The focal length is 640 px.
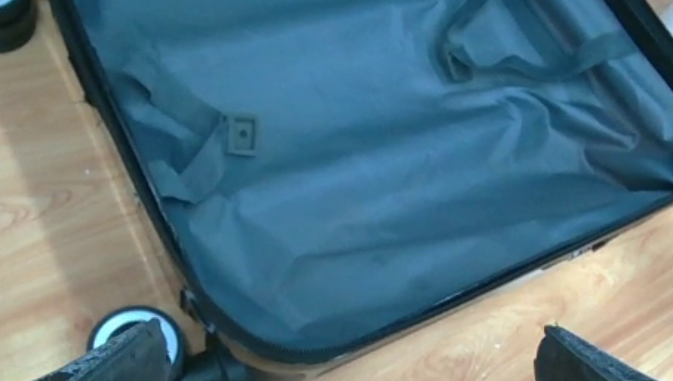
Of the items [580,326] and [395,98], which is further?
[395,98]

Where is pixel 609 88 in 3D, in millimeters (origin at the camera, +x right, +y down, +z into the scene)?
(220, -81, 517)

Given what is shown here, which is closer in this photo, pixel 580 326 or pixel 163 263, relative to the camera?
pixel 163 263

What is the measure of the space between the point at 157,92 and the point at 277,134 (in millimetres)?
91

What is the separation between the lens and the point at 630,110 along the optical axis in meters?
0.507

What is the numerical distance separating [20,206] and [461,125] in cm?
33.5

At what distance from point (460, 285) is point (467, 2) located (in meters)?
0.299

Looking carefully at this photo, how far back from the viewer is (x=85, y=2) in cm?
48.3

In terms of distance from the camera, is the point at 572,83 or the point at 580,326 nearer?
the point at 580,326

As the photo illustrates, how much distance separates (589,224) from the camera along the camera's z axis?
16.25 inches

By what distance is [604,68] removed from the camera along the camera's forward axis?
1.697 feet

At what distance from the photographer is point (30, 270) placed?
0.413m

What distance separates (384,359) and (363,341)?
135 millimetres

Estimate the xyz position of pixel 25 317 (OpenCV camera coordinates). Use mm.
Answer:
(-194, 80, 398)

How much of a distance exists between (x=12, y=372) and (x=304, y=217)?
0.686 ft

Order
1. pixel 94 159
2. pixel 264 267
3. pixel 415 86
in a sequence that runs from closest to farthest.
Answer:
pixel 264 267 < pixel 94 159 < pixel 415 86

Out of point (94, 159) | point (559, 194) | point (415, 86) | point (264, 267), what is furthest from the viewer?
point (415, 86)

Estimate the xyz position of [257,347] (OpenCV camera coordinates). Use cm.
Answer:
(-3.8, 7.5, 30.1)

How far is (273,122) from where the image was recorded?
0.501m

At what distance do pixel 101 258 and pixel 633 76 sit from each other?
41.7cm

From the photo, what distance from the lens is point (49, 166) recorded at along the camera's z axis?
1.484 feet

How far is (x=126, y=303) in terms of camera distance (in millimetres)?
417

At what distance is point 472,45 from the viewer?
580 mm
